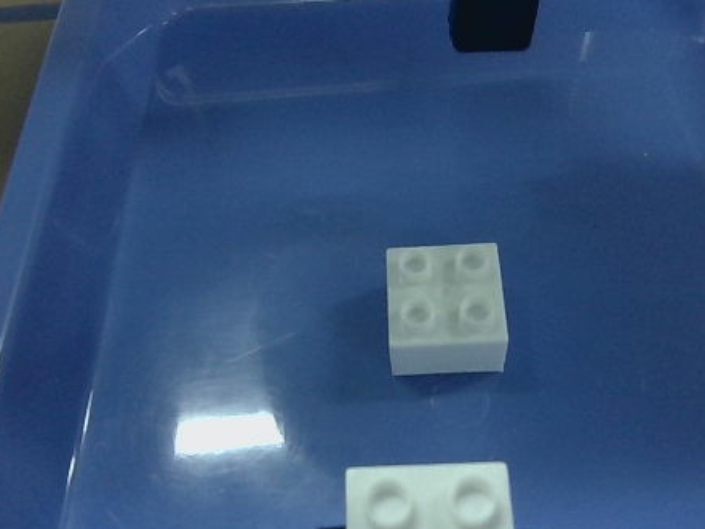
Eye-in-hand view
How far away does the spot at pixel 414,162 sit from the point where this was shot (m)? 0.256
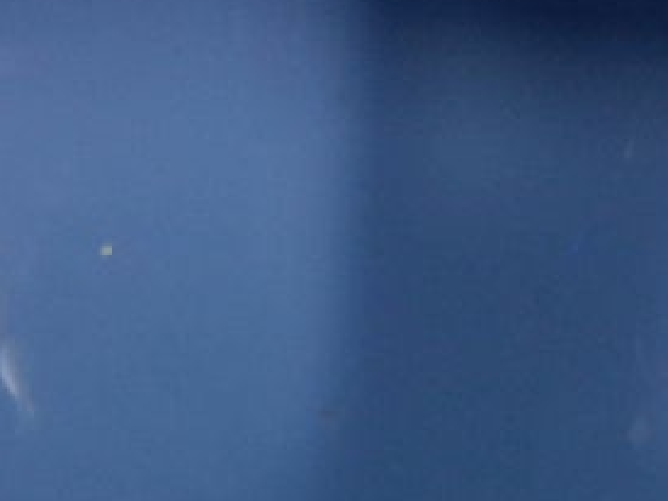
How far away does the spot at pixel 521,273 sit from the point where this was shot (m)? 0.152
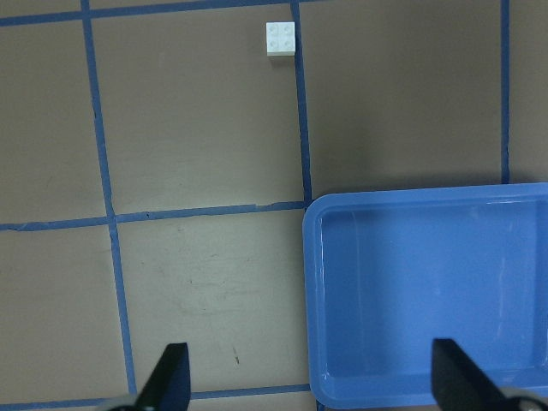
How far away does the spot at pixel 306,337 sit from the point where this was shot (m)? 0.503
